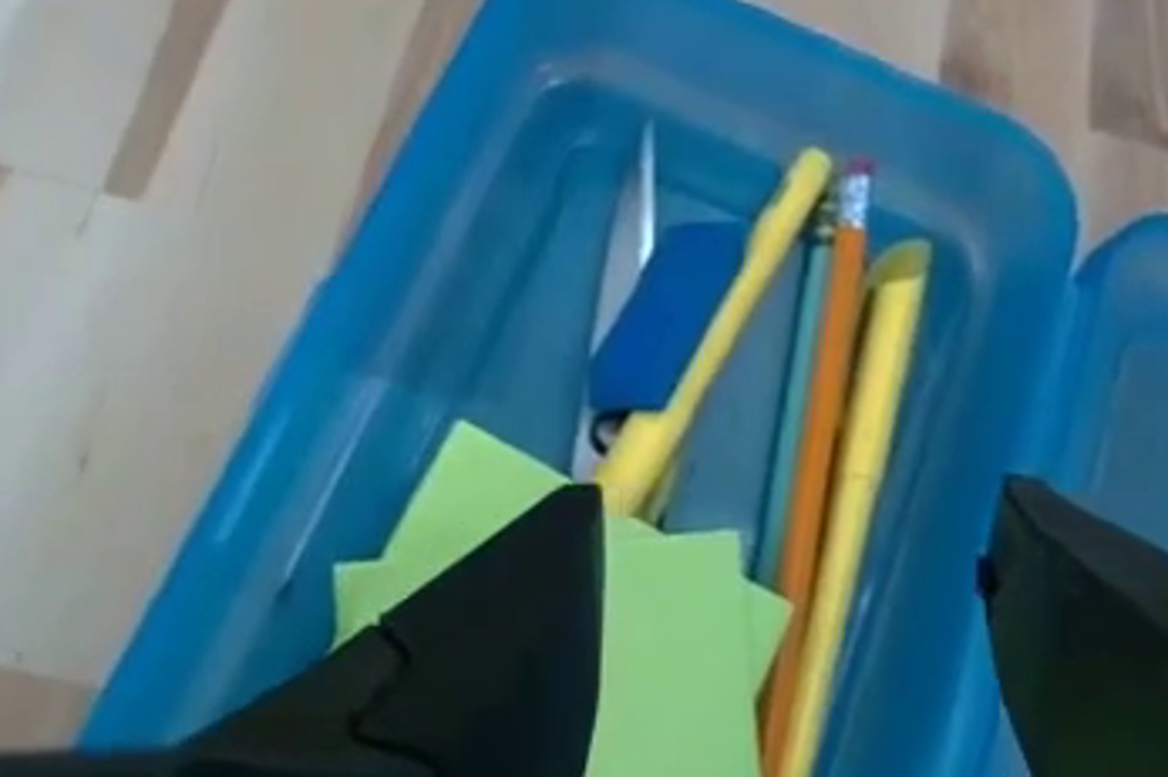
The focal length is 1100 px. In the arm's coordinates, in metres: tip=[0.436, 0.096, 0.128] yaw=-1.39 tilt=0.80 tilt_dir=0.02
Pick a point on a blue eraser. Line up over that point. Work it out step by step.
Blue eraser: pixel (674, 314)
Where the gripper would land: (654, 671)
Error right in the image: about 0.005 m
Error up in the image: about 0.078 m
Image right, in the arm's axes = (cos(yaw), sin(yaw)) = (cos(-1.39), sin(-1.39)) = (0.180, -0.984)
Image up, in the arm's axes = (-sin(yaw), cos(yaw)) = (0.984, 0.180)
Move = error right * image right + error up * image up = 0.005 * (0.180, -0.984) + 0.078 * (0.984, 0.180) = (0.078, 0.009) m
Goal = tip + move = (0.436, 0.096) + (0.078, 0.009) = (0.514, 0.105) m
Distance to move = sqrt(0.078^2 + 0.009^2) = 0.079 m
Lined up before moving (within 0.02 m)? 0.079 >= 0.02, so no
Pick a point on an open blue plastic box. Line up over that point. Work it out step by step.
Open blue plastic box: pixel (442, 109)
Where the gripper would land: (654, 671)
Error right in the image: about -0.048 m
Error up in the image: about 0.110 m
Image right, in the arm's axes = (cos(yaw), sin(yaw)) = (cos(-1.39), sin(-1.39)) = (0.180, -0.984)
Image up, in the arm's axes = (-sin(yaw), cos(yaw)) = (0.984, 0.180)
Move = error right * image right + error up * image up = -0.048 * (0.180, -0.984) + 0.110 * (0.984, 0.180) = (0.100, 0.067) m
Goal = tip + move = (0.436, 0.096) + (0.100, 0.067) = (0.536, 0.163) m
Distance to move = sqrt(0.100^2 + 0.067^2) = 0.120 m
Lined up before moving (within 0.02 m)? 0.120 >= 0.02, so no
